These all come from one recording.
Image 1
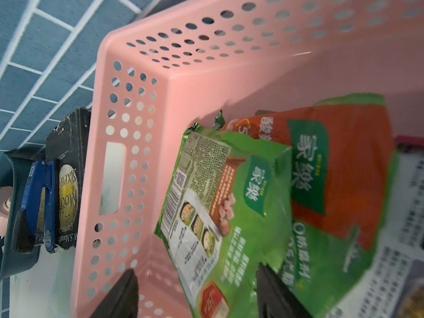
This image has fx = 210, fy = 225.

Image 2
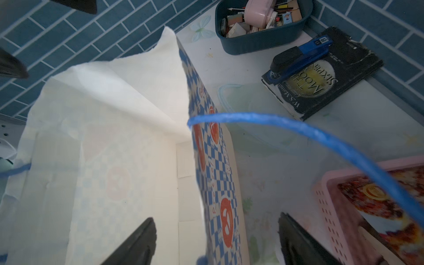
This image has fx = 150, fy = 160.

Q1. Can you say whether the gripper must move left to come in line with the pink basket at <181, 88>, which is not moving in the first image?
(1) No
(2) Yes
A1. (2)

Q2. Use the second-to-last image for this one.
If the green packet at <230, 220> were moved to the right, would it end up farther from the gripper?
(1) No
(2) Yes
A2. (2)

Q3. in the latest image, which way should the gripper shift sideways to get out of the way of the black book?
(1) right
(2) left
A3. (2)

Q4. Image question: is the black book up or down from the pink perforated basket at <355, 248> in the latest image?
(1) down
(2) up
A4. (2)

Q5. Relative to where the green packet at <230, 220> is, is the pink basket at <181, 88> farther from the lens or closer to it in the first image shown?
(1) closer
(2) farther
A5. (2)

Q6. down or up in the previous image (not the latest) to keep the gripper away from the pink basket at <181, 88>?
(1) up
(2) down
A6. (2)

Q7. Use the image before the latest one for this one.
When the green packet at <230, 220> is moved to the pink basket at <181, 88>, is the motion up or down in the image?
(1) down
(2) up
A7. (2)

